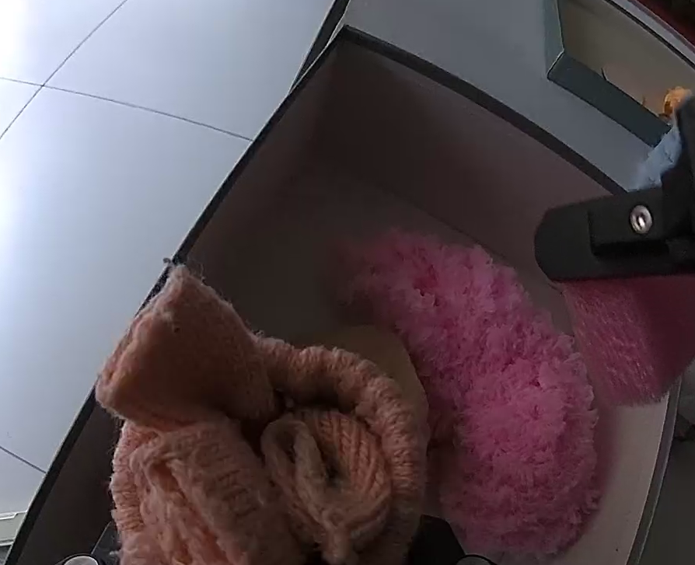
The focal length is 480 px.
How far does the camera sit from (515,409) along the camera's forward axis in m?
0.17

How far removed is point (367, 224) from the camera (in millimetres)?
257

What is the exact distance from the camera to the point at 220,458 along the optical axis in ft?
0.22

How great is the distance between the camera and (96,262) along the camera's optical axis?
73.4cm

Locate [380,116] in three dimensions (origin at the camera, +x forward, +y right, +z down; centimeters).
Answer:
(22.2, 1.7, -8.0)

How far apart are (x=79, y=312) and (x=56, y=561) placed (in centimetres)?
67.6

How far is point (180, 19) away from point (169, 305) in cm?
121.5

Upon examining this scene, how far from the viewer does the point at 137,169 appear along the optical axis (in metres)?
0.82

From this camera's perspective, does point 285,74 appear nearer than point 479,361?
No

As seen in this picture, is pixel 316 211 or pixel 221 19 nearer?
pixel 316 211

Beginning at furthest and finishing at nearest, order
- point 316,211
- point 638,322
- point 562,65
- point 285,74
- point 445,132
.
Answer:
point 285,74 > point 562,65 > point 316,211 > point 445,132 > point 638,322

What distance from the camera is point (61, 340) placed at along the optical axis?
2.193 feet

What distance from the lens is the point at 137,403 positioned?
2.70 inches

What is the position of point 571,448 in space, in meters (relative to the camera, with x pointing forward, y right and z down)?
(0.162, 0.088, 0.060)

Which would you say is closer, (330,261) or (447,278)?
(447,278)

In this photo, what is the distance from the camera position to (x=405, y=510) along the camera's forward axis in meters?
0.07

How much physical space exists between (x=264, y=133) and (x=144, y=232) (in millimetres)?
696

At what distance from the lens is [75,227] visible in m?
0.75

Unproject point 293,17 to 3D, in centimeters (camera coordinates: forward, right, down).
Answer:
(108.8, -11.2, -68.1)

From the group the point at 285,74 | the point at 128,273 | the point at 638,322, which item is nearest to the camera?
the point at 638,322

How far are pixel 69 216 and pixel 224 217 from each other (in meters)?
0.76

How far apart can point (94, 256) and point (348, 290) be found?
678mm

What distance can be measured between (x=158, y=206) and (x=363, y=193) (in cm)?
64.1
